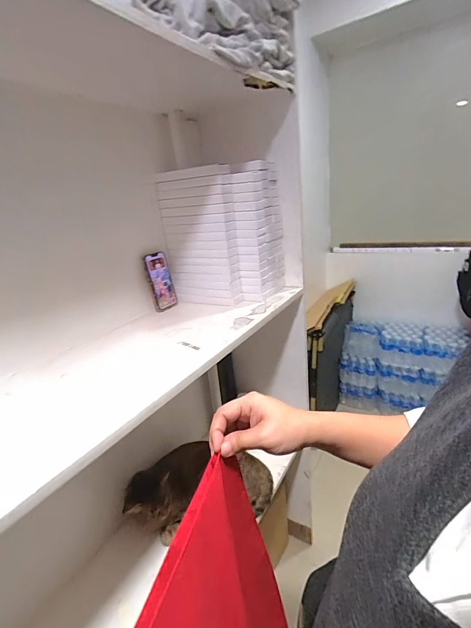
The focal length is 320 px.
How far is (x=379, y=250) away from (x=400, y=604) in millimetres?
2039

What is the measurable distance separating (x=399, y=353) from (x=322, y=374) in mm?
467

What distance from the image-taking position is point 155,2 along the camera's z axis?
1.389 feet

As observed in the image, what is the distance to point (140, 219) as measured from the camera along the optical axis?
0.84 m

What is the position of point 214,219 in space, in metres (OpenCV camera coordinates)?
(-0.051, -0.228, 0.775)

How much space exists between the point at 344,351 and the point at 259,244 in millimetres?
1387

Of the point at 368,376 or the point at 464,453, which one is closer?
the point at 464,453

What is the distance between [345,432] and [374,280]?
1.86 metres

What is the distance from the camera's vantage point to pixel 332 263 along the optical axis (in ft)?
6.82

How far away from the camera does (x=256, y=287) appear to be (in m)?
0.82

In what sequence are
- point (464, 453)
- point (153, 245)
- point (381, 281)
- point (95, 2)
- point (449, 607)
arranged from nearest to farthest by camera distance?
point (449, 607), point (464, 453), point (95, 2), point (153, 245), point (381, 281)

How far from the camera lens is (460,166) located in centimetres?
166.8

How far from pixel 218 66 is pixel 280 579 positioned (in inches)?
60.39

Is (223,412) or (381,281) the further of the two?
(381,281)

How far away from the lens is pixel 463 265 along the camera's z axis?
1.64 meters

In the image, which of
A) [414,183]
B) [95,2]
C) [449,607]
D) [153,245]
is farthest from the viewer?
[414,183]

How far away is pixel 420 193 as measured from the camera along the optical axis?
183.8cm

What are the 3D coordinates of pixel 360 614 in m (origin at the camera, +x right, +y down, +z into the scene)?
(0.065, 0.157, 0.167)

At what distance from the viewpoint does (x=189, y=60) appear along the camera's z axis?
48.3cm

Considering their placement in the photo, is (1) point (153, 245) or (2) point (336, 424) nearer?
(2) point (336, 424)

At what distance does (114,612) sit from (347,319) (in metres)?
1.72

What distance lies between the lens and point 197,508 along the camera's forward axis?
0.29m

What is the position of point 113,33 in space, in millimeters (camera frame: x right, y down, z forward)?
(-158, -364, 414)
